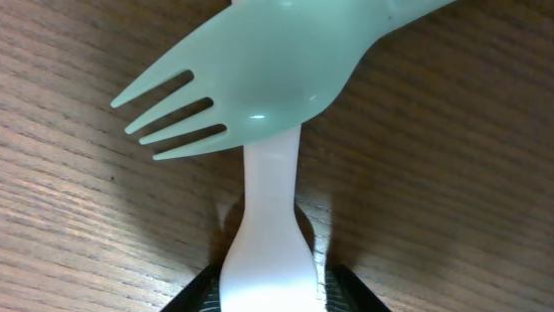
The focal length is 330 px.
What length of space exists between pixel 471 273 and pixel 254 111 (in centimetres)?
8.2

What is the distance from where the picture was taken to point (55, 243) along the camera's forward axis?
9.0 cm

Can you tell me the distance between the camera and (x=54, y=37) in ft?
0.24

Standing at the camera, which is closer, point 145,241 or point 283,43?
point 283,43

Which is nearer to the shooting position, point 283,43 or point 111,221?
point 283,43

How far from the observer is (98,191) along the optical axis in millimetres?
85

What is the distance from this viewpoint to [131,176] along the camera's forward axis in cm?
8.4

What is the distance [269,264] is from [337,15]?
5.7cm

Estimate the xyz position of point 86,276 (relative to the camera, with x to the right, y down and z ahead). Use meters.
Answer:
(-0.056, 0.036, 0.094)

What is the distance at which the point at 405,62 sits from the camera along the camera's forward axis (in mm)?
75

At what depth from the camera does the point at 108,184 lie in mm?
84

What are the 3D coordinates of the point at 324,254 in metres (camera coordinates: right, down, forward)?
(0.014, 0.028, 0.093)

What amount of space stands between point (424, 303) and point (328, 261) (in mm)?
35

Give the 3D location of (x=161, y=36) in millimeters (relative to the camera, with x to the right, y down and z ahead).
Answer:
(-26, -26, 72)

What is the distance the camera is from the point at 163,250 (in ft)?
0.30

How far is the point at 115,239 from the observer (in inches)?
3.55

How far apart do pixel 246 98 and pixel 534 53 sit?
0.217 feet

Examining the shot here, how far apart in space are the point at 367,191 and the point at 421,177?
0.01 meters

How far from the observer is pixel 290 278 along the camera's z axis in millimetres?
81
